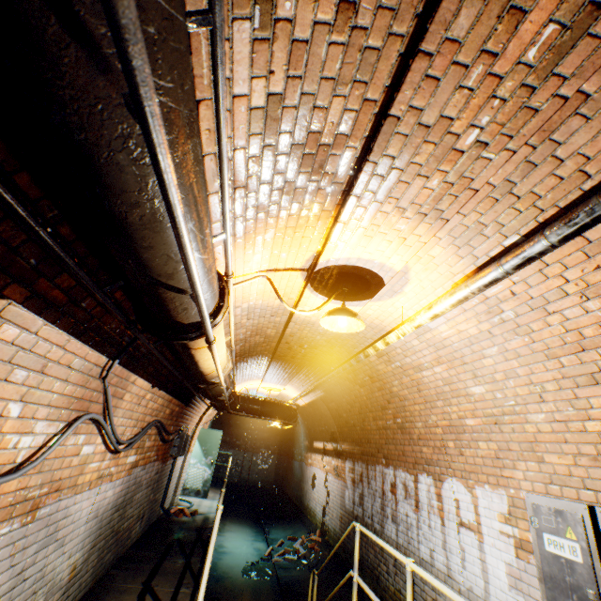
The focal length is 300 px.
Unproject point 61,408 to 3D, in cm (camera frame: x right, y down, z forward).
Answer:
(-184, 83, 231)

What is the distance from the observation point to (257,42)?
1337 mm

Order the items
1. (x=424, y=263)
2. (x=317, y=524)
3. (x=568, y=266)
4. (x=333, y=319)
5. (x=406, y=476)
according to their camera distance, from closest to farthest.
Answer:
1. (x=568, y=266)
2. (x=424, y=263)
3. (x=333, y=319)
4. (x=406, y=476)
5. (x=317, y=524)

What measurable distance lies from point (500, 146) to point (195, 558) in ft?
23.5

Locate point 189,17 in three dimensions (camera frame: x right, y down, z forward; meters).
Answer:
(-0.29, -0.75, 0.79)

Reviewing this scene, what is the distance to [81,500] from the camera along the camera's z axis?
122 inches

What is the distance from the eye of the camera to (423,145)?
181 cm

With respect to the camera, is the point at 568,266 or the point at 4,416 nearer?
the point at 4,416

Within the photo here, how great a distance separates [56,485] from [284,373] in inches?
236

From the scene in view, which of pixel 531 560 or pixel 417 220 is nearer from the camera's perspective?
pixel 417 220

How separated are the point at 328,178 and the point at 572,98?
139cm

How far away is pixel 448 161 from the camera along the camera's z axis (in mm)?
1891

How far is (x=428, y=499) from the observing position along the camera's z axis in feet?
15.4

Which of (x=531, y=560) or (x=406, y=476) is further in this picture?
(x=406, y=476)

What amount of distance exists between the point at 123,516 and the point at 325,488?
6.78 metres

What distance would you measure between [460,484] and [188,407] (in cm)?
560

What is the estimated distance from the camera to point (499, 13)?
1252 mm

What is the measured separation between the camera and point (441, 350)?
12.6 ft

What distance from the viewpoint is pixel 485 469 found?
3686mm

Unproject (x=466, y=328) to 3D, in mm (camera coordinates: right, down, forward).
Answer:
(1834, 306, 3324)

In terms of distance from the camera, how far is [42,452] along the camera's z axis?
2.25m

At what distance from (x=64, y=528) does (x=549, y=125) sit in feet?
16.4

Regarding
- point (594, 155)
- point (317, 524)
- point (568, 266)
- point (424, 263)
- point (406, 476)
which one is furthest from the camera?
point (317, 524)
